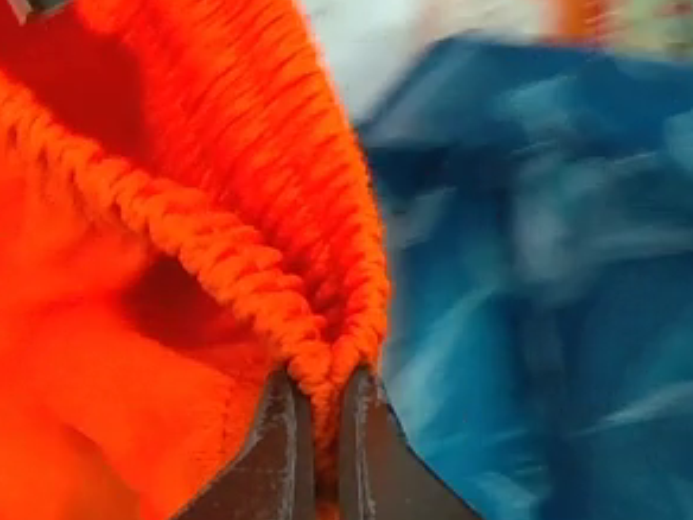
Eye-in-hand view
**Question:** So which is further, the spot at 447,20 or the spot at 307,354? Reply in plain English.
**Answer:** Between the spot at 447,20 and the spot at 307,354, the object deeper in the scene is the spot at 447,20.

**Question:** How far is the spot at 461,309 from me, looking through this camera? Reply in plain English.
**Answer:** The camera is separated from the spot at 461,309 by 35.7 cm.

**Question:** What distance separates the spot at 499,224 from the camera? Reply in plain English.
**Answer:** The spot at 499,224 appears at a camera distance of 35.9 cm.

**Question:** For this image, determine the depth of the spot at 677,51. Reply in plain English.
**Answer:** Judging by eye, the spot at 677,51 is 46.1 cm from the camera.

